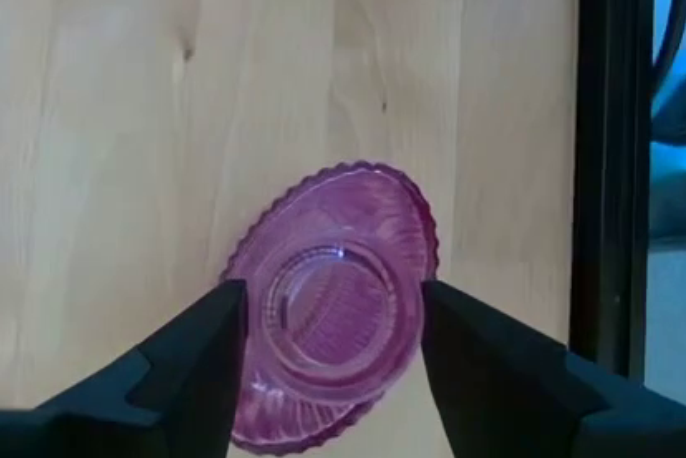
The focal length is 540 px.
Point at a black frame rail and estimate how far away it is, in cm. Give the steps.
Location: (608, 136)
Edge pixels: (576, 140), (647, 141)
Size in the image = √((647 − 576)² + (141 − 140)²) = 71 px
Physical size ≈ 2.5 cm
Depth = focal length × physical size ÷ size in the image = 540 × 2.5 ÷ 71 = 19.0 cm
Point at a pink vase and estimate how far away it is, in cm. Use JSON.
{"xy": [328, 311], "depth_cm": 11.1}
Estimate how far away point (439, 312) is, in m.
0.093
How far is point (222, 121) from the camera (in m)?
0.177
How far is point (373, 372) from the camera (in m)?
0.110
